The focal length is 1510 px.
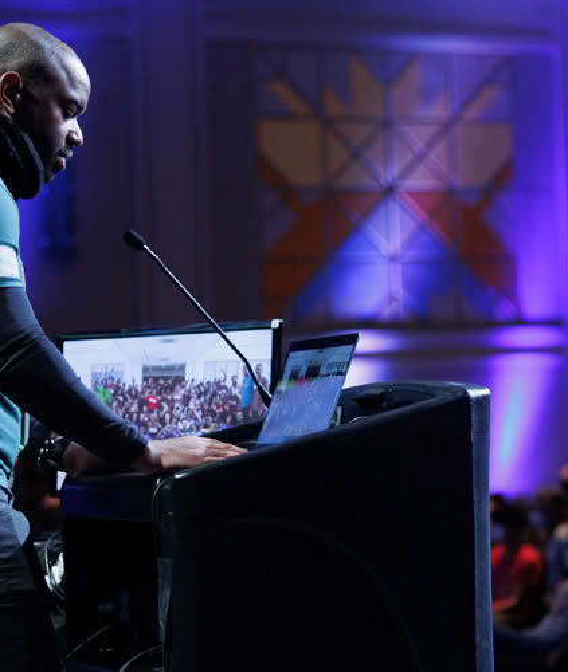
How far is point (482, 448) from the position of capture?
1.92 metres

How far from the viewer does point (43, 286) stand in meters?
9.97

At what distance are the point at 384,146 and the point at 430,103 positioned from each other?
1.68ft

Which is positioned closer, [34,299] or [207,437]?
[207,437]

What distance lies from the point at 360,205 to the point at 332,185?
25 centimetres

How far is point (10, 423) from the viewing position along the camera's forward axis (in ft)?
6.46

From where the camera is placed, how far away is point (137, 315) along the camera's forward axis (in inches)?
400

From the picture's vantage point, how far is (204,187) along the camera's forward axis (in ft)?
33.9

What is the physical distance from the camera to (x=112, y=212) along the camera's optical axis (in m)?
10.2

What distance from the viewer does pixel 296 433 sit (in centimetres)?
186

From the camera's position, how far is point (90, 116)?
33.2 feet

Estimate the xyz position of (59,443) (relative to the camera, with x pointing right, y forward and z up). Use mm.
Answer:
(-328, 2218, -157)

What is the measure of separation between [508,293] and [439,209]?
82 centimetres

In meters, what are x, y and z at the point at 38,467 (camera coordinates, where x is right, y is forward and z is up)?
(-0.38, 2.34, -0.20)

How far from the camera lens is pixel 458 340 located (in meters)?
10.9

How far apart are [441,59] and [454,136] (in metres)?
0.58

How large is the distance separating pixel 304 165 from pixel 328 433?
898cm

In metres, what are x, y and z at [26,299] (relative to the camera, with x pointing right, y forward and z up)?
(-0.31, 1.83, 0.04)

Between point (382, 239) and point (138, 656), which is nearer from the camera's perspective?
point (138, 656)

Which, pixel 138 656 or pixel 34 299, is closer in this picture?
pixel 138 656

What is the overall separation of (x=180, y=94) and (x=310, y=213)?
1246mm
